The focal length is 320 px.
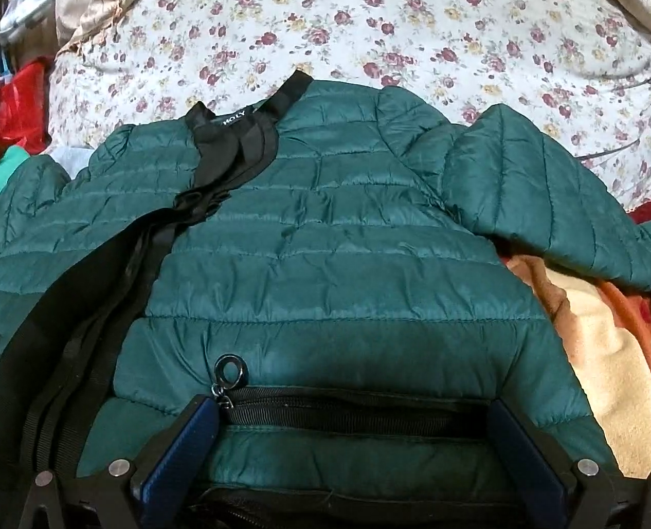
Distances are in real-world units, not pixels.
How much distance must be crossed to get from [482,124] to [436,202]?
10.5cm

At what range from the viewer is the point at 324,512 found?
0.219 ft

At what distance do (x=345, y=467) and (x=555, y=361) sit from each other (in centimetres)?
9.3

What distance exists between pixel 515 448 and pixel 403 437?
35mm

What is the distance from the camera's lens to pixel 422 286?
0.448 ft

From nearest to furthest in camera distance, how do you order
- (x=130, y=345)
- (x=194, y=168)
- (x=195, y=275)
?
(x=130, y=345) < (x=195, y=275) < (x=194, y=168)

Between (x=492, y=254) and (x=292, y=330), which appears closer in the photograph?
(x=292, y=330)

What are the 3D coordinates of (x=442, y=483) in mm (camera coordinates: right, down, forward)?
(33, 62, 71)

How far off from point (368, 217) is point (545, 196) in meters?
0.141

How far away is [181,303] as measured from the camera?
0.136 meters

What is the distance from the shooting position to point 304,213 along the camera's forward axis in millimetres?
219

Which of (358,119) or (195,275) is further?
(358,119)

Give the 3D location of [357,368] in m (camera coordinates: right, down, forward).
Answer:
(0.011, 0.036, 0.106)

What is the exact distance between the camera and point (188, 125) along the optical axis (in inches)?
14.03

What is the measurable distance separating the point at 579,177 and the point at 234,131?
1.164ft

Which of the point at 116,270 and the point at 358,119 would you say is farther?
the point at 358,119

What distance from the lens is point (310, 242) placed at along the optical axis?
0.174 m

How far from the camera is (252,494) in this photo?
0.237ft

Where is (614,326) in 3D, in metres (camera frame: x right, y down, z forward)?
(0.184, 0.032, 0.137)

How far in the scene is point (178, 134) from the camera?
34.5 centimetres

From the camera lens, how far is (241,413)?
0.097 metres

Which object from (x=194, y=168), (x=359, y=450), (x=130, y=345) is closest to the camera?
(x=359, y=450)
